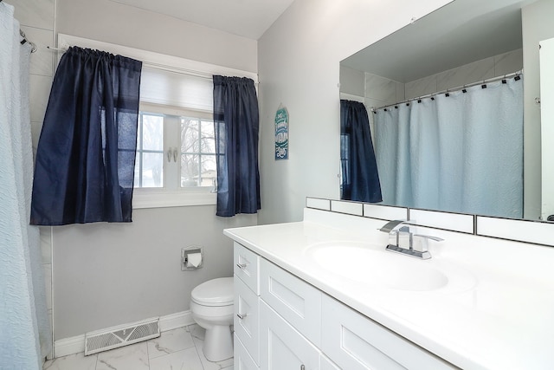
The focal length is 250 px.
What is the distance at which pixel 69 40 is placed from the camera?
5.27 feet

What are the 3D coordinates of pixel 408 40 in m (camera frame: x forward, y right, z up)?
(1.04, 0.55, 0.61)

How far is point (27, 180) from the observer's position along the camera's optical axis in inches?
55.9

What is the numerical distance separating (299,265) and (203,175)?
151cm

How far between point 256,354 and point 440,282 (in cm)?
72

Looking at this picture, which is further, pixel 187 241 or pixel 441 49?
pixel 187 241

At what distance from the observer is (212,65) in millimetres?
2043

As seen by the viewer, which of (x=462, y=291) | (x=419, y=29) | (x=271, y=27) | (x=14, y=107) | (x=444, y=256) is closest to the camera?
(x=462, y=291)

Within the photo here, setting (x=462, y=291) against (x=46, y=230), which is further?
(x=46, y=230)

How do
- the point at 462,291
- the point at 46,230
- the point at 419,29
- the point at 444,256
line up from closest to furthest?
the point at 462,291 < the point at 444,256 < the point at 419,29 < the point at 46,230

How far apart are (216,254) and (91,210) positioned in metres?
0.94

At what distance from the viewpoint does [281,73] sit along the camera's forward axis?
6.17 ft

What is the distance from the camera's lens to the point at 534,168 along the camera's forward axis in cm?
72

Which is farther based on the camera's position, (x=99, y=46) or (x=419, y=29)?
(x=99, y=46)

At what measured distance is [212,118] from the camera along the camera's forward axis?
80.8 inches

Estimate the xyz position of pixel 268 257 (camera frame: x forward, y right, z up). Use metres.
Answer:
(0.88, -0.03, -0.26)

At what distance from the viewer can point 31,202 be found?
56.9 inches

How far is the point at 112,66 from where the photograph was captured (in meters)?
1.67

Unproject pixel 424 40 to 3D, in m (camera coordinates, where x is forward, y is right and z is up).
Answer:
(0.99, 0.59, 0.57)

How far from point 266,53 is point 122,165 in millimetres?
1429

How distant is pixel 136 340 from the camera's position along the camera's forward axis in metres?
1.73

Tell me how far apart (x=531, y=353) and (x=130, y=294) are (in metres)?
2.11

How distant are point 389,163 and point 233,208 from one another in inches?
48.8
